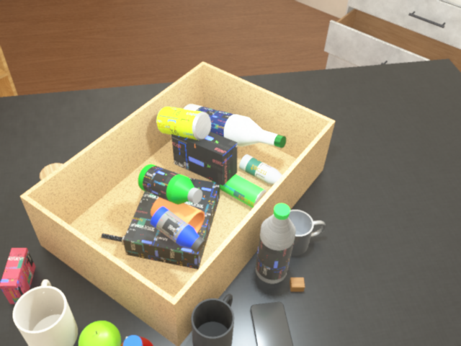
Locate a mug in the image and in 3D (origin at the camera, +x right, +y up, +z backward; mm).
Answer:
(44,314), at (-370, -281, -970)

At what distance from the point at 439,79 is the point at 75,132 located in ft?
3.784

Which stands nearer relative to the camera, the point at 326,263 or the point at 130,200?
the point at 326,263

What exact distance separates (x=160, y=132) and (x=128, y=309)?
48.2 cm

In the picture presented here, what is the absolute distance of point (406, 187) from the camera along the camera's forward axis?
126.4 cm

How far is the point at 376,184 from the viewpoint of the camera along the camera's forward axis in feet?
4.151

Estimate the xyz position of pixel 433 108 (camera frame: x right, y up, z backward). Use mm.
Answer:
(620, 197, -1491)

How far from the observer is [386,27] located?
88.70 inches

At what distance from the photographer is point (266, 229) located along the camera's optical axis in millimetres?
955

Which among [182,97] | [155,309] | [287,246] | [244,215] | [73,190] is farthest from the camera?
[182,97]

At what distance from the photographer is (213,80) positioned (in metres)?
1.327

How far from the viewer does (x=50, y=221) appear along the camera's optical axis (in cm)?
95.7

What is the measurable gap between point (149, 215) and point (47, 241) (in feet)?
0.738

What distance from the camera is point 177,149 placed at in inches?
46.57

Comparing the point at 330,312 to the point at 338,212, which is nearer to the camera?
the point at 330,312

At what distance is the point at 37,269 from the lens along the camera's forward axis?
41.61 inches

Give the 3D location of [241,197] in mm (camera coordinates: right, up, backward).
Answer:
(27, -60, -1173)

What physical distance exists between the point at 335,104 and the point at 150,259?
75.5 centimetres
